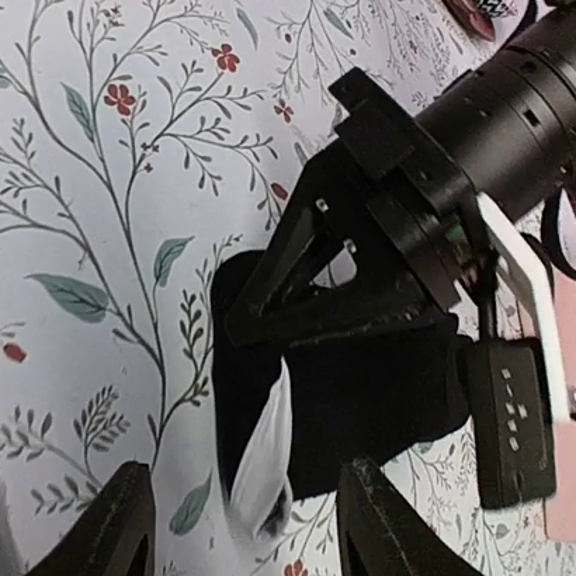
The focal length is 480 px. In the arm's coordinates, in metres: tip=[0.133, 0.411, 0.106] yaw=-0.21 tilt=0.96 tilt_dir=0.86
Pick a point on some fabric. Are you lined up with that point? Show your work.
Fabric: at (170, 41)
Where the gripper would land, going straight down: (108, 448)
Error right in the picture ≈ 0.015 m
Error up in the picture ≈ 0.197 m
Picture right, in the arm's axes = (cos(yaw), sin(yaw)) = (cos(-0.21), sin(-0.21)) = (0.978, -0.208)
Picture up, in the arm's axes = (-sin(yaw), cos(yaw)) = (0.208, 0.978)
Move = error right * picture right + error up * picture up = 0.015 * (0.978, -0.208) + 0.197 * (0.208, 0.978) = (0.056, 0.190) m
Goal = tip + move = (0.133, 0.411) + (0.056, 0.190) = (0.189, 0.601) m
Distance to move = sqrt(0.056^2 + 0.190^2) = 0.198 m
Lined up (within 0.02 m)? 0.198 >= 0.02, so no
